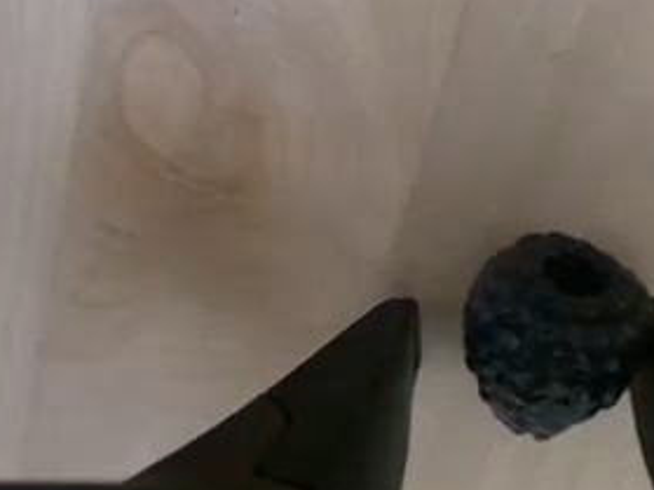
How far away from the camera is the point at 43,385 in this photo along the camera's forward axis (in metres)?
0.111

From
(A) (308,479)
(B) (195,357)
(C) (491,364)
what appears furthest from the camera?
(B) (195,357)

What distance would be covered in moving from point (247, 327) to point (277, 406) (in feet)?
0.108

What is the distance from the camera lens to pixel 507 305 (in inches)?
3.36

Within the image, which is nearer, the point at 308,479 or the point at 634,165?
the point at 308,479

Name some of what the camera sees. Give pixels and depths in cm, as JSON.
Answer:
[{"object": "black bumpy berry", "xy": [552, 336], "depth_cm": 8.3}]

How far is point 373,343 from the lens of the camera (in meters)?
0.088

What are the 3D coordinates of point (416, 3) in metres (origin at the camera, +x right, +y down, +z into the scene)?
(0.011, -0.029, 0.090)

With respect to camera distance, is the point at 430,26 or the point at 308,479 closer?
the point at 308,479

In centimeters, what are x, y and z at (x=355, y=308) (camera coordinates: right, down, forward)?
(0.4, 0.8, 10.3)

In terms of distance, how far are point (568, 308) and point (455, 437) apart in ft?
0.106

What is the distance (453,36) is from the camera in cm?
9.1

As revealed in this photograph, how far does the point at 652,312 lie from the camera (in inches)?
3.58

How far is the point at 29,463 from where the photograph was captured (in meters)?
0.115

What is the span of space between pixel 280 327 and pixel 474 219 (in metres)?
0.030

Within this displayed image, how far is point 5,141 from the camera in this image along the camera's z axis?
0.100 m

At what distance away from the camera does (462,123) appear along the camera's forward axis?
0.094 metres

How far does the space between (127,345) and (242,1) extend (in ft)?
0.159
